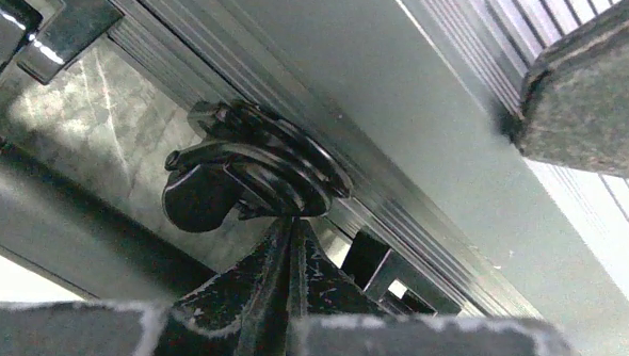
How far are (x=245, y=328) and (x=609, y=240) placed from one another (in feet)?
0.23

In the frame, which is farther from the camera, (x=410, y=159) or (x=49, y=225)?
(x=49, y=225)

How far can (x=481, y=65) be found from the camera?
0.06m

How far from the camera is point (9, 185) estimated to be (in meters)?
0.10

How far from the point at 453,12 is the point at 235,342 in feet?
0.16

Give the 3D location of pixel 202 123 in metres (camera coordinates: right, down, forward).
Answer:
(-0.026, -0.013, 0.105)

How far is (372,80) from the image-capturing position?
0.06 meters

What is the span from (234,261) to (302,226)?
32 millimetres

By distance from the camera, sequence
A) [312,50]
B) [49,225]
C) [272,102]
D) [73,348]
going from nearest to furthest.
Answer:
[73,348] → [312,50] → [272,102] → [49,225]

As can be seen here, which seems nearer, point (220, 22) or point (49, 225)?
point (220, 22)

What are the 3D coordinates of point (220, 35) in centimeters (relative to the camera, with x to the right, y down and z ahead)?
(-1.5, -2.2, 7.2)

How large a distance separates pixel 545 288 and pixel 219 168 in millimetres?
74

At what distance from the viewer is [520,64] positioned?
0.07 m

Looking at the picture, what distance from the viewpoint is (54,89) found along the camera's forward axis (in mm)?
123

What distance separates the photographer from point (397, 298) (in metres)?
0.14

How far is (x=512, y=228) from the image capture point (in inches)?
3.15

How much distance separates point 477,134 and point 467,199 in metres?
0.01

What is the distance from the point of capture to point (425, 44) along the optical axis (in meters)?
0.06

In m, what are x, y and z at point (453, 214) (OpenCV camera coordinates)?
(0.024, 0.006, 0.078)

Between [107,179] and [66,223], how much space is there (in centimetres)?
2.6

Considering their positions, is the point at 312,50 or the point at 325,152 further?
the point at 325,152

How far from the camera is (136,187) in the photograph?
0.14m

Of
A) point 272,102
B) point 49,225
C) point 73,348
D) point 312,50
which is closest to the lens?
point 73,348
